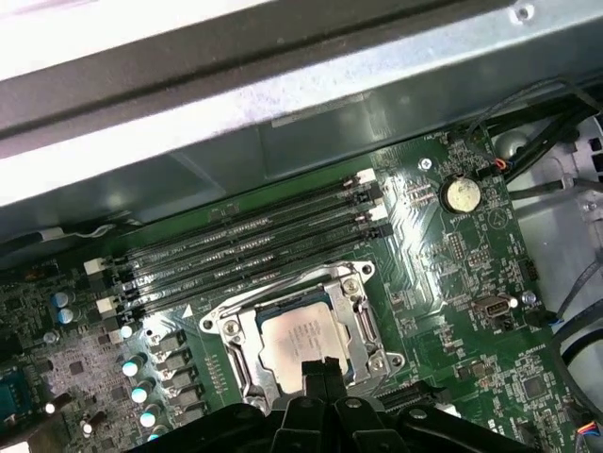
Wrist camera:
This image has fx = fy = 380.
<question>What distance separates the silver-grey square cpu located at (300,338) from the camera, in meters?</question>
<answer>Approximately 0.203 meters.</answer>
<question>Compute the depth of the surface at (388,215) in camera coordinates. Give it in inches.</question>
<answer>Approximately 8.5 inches.</answer>
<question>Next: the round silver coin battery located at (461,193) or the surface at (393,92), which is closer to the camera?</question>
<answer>The surface at (393,92).</answer>
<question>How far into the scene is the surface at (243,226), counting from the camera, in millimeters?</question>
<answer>Approximately 208 millimeters.</answer>
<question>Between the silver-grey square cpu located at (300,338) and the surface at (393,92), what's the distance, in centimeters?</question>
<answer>Approximately 13.7 centimeters.</answer>
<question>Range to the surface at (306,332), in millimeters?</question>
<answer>Approximately 203 millimeters.</answer>
